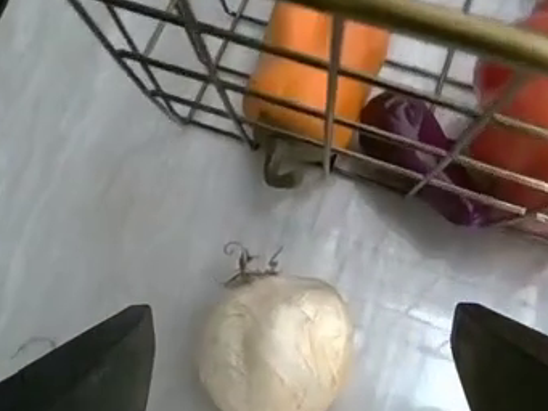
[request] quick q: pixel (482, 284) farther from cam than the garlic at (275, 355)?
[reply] Yes.
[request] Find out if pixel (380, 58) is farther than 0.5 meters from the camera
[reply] No.
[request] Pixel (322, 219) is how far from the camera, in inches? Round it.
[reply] About 8 inches.
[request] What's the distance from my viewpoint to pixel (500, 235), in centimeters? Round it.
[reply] About 19 centimeters.
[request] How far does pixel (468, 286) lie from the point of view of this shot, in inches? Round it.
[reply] About 7 inches.
